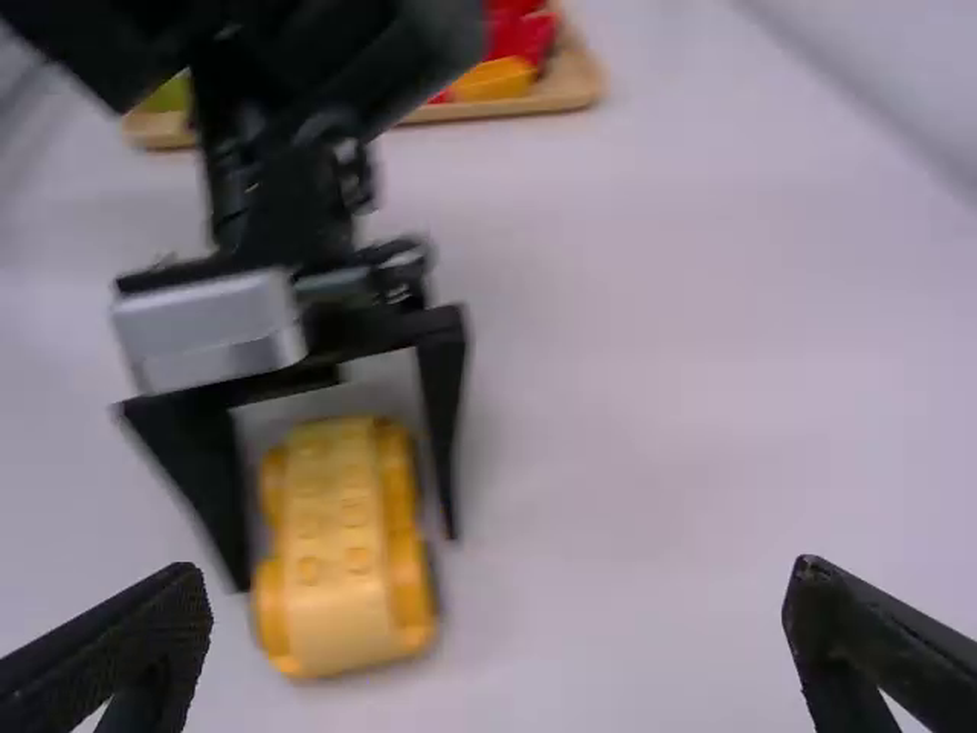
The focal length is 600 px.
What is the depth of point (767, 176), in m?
0.41
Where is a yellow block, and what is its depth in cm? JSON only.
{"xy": [344, 599], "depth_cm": 18.9}
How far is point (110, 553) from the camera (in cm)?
24.0
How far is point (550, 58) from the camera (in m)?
0.53
